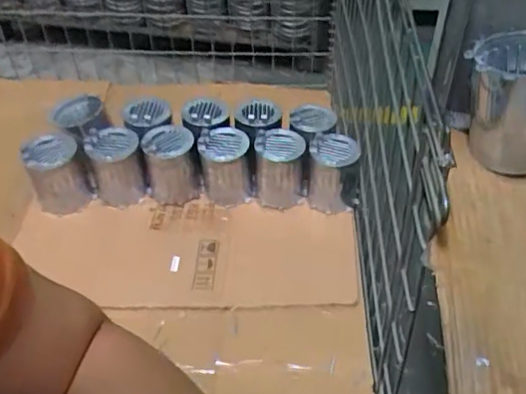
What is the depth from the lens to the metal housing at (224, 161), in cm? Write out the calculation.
Edges: (223, 126), (226, 205)
Real size across the view ≈ 14.3 cm
Size in the image = √((226 - 223)² + (205 - 126)²) = 79 px
Focal length ≈ 590 px
Distance from the camera = focal length × real size / size in the image = 590 × 14.3 / 79 = 106.8 cm
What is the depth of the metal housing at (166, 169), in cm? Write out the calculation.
Edges: (165, 125), (178, 205)
Real size across the view ≈ 14.4 cm
Size in the image = √((178 - 165)² + (205 - 125)²) = 81 px
Distance from the camera = focal length × real size / size in the image = 590 × 14.4 / 81 = 104.9 cm
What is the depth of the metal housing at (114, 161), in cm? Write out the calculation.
Edges: (114, 126), (114, 206)
Real size across the view ≈ 14.1 cm
Size in the image = 206 - 126 = 80 px
Distance from the camera = focal length × real size / size in the image = 590 × 14.1 / 80 = 104.0 cm
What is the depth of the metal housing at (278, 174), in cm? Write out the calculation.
Edges: (281, 128), (281, 210)
Real size across the view ≈ 14.7 cm
Size in the image = 210 - 128 = 82 px
Distance from the camera = focal length × real size / size in the image = 590 × 14.7 / 82 = 105.8 cm
